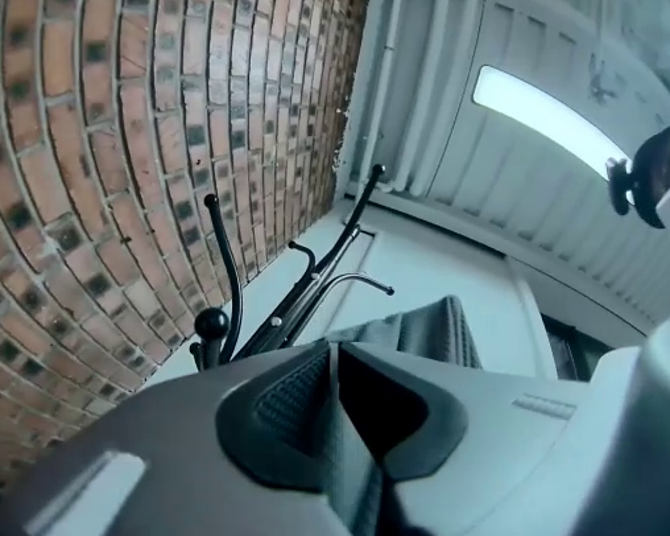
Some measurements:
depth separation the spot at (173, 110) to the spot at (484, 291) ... 70.4 centimetres.
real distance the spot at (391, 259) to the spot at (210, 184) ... 86.4 centimetres.
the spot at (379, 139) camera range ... 130.0 centimetres.
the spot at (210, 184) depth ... 41.4 centimetres.
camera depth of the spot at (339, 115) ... 82.5 centimetres.
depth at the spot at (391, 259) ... 101.7 centimetres.
